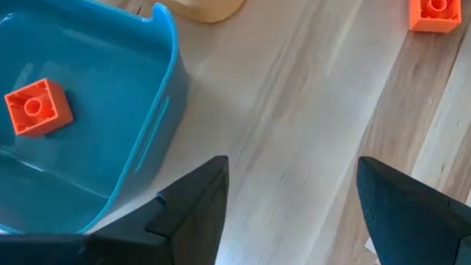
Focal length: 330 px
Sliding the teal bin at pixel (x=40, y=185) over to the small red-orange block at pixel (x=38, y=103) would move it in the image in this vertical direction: up.
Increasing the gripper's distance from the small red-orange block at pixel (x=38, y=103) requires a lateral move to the right.
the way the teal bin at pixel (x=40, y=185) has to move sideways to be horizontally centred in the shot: right.
